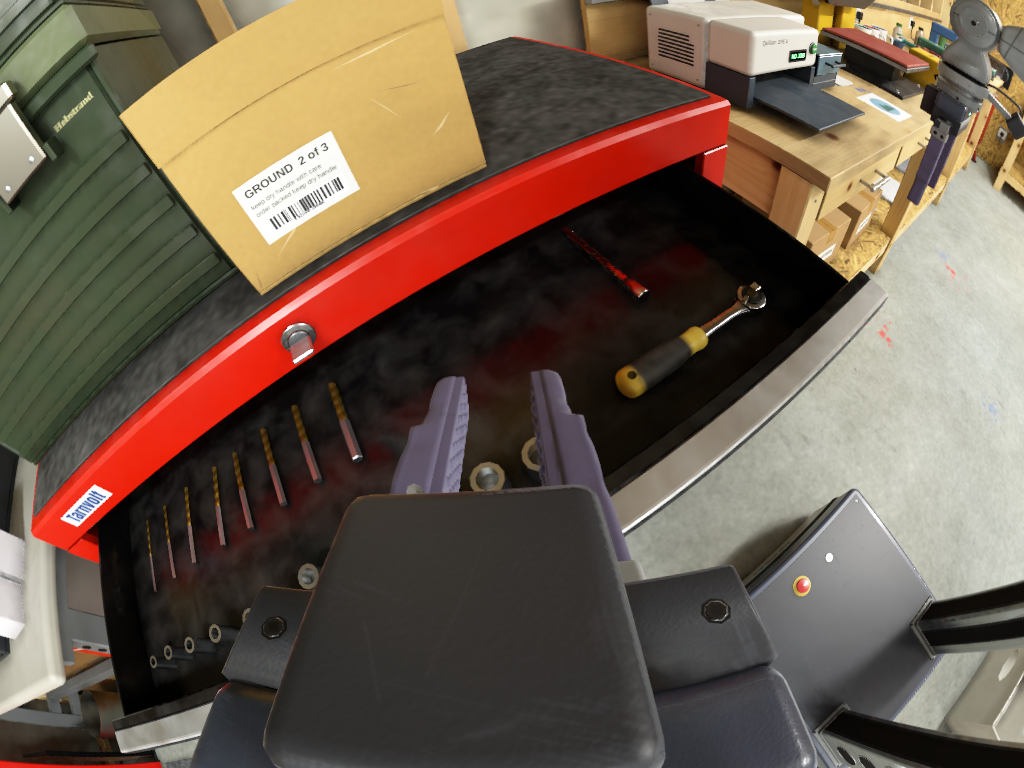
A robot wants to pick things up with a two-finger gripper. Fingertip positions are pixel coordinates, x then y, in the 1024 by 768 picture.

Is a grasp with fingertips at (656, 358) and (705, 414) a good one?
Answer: No

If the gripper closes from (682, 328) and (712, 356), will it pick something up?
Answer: Yes

